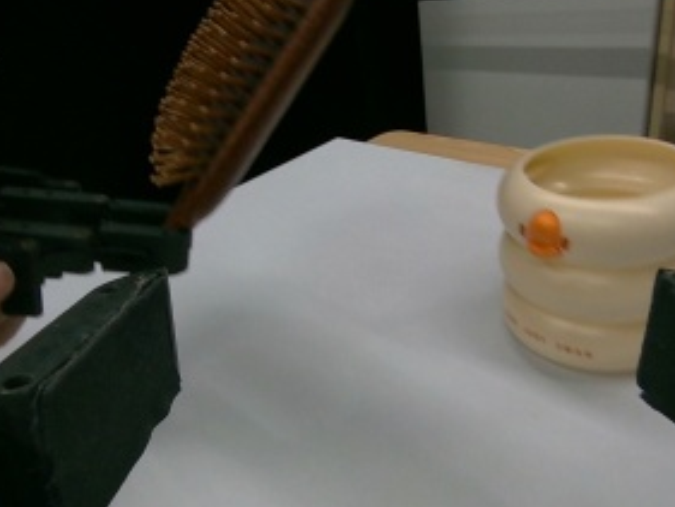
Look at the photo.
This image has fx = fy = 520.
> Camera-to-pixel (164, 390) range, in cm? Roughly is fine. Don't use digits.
nine centimetres
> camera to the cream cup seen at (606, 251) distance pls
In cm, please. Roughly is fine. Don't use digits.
twenty-two centimetres
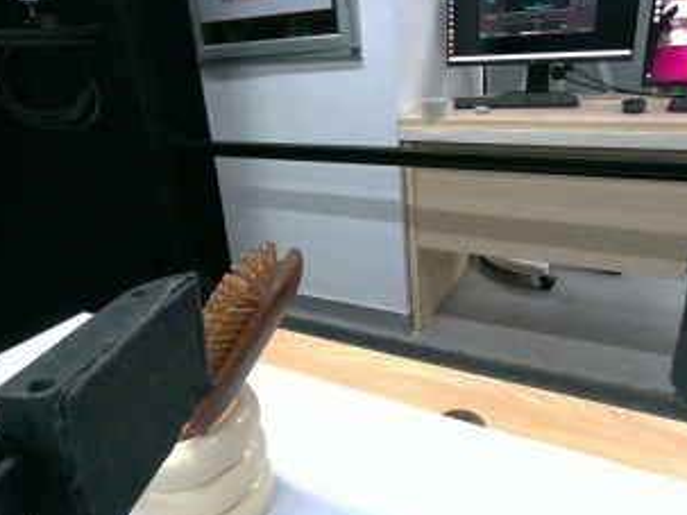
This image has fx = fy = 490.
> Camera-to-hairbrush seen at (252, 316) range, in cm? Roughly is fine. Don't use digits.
twenty-eight centimetres
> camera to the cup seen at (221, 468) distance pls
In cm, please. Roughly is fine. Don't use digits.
thirty-three centimetres
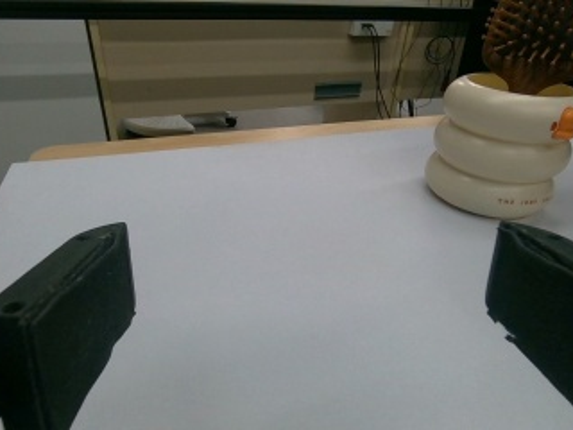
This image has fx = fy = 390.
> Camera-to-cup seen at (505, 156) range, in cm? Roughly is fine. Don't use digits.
thirty centimetres
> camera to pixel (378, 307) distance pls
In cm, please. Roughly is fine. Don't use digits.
twenty-three centimetres
